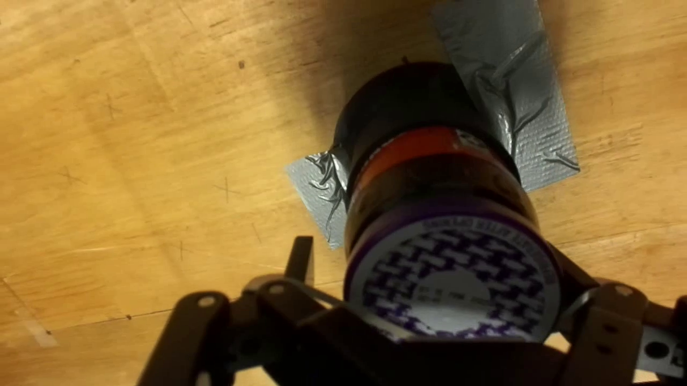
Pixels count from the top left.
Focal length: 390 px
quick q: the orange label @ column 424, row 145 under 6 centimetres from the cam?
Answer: no
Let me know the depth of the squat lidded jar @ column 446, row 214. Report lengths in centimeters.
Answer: From the viewpoint of this photo, the squat lidded jar @ column 446, row 214 is 11.4 centimetres away.
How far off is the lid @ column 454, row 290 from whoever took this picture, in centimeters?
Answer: The range from the camera to the lid @ column 454, row 290 is 12.4 centimetres.
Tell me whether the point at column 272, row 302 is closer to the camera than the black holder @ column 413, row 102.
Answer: yes
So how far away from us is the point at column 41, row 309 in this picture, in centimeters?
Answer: The camera's distance to the point at column 41, row 309 comes out to 34.2 centimetres.
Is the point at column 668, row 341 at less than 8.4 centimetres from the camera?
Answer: no
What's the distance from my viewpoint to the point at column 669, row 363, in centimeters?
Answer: Looking through the camera, the point at column 669, row 363 is about 11.2 centimetres away.
